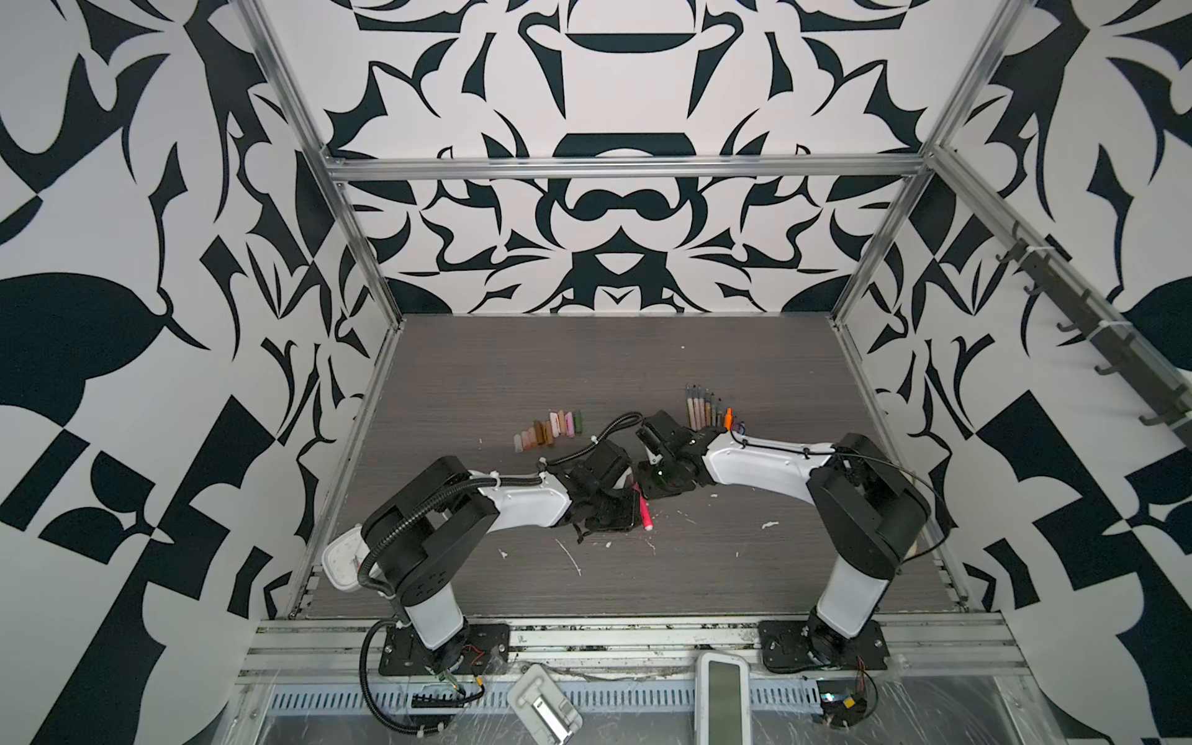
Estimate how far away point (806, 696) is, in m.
0.715
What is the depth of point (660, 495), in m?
0.827
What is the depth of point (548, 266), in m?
1.159
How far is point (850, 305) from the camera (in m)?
1.219
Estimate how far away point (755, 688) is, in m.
0.720
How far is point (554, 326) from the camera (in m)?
1.248
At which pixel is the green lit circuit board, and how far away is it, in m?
(843, 703), 0.711 m
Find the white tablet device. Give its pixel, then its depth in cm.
(723, 680), 68.8 cm
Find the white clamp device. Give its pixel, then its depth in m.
(534, 690), 0.699 m
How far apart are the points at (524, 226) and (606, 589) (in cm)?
77.5
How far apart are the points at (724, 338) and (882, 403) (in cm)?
39.7
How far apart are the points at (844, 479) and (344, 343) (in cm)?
101.3
